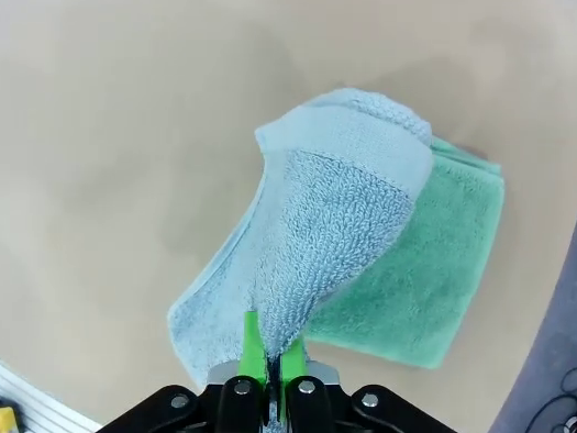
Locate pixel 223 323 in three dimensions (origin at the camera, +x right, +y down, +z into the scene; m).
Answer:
(-0.029, 0.048, 0.173)

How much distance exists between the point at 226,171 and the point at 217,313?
0.603 ft

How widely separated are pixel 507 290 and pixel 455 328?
0.07m

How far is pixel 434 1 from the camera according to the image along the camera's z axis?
1.003 feet

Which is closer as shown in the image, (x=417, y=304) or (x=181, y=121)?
(x=417, y=304)

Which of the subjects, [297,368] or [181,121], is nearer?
[297,368]

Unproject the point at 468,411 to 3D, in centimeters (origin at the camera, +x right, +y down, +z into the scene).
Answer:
(17.6, 18.7, 32.7)

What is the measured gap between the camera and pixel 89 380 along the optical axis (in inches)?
14.87

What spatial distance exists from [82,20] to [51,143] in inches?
5.40

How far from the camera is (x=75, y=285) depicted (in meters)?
0.37

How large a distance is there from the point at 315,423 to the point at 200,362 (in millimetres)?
109

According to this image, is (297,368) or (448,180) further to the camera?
(448,180)

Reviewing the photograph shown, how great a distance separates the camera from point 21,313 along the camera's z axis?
0.39 metres

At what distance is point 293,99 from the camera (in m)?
0.33

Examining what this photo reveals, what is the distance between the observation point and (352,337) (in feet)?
0.98

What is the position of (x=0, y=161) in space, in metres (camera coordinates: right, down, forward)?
(-0.334, -0.067, 0.376)

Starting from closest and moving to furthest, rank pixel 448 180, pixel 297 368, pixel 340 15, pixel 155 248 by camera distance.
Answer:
pixel 297 368, pixel 448 180, pixel 340 15, pixel 155 248

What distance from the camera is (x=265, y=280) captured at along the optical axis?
13.6cm

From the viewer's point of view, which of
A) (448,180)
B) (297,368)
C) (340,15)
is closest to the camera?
(297,368)

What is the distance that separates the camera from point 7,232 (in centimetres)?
38.0

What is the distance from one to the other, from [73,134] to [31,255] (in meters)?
0.14

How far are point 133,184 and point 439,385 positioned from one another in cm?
34.1

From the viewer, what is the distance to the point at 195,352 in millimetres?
185
